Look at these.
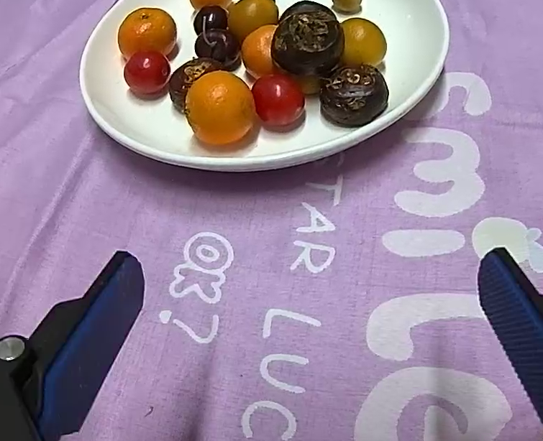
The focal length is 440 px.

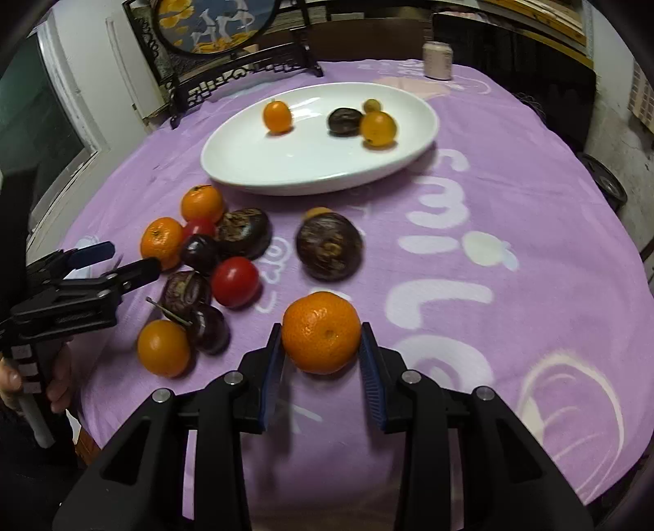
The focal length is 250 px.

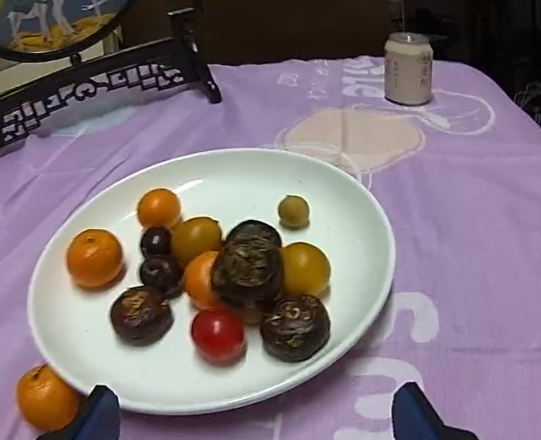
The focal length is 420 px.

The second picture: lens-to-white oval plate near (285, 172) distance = 22.4 cm
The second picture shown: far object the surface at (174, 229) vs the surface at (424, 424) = the surface at (174, 229)
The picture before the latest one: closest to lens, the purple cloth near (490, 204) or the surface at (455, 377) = the surface at (455, 377)
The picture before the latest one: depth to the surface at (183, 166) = 28.8 cm
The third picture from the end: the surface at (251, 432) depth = 17.8 cm
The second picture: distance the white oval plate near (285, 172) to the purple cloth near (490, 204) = 18.5 cm
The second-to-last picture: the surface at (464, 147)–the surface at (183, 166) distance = 35.1 cm
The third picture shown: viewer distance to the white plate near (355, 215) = 30.8 cm
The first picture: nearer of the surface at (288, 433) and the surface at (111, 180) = the surface at (288, 433)
